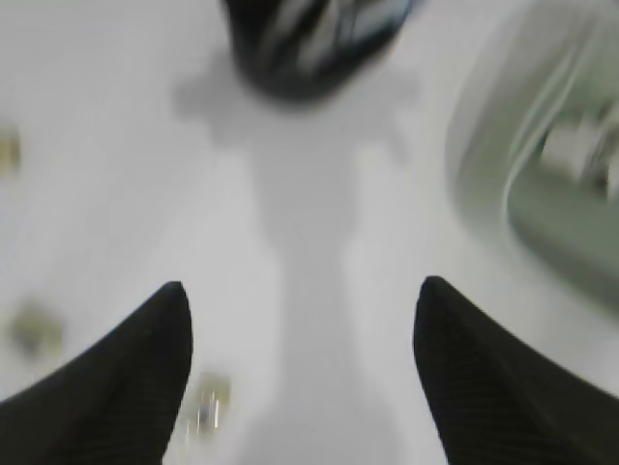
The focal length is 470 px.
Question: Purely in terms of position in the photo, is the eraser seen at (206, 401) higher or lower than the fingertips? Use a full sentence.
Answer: In the photo, the eraser seen at (206, 401) appears lower than the fingertips.

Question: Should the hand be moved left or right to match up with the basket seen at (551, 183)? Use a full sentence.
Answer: In the photo, the basket seen at (551, 183) is found to the right of the gripper.

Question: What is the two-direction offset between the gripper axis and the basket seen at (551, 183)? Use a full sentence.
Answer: In the gripper frame, pointing the fingers straight at the basket seen at (551, 183) calls for a shift of 16.4 cm right and 3.8 cm down.

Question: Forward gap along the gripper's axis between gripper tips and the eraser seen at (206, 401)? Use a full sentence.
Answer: The gripper's remaining advance to be level with the eraser seen at (206, 401) is 12.4 cm.

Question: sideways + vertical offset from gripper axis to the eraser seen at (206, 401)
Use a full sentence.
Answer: To center the eraser seen at (206, 401) on the tool axis, the gripper moves 6.1 cm left and 15.5 cm down.

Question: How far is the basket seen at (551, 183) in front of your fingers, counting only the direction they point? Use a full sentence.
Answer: In the pointing direction, the distance still to close between the jaws and the basket seen at (551, 183) is 19.0 cm.

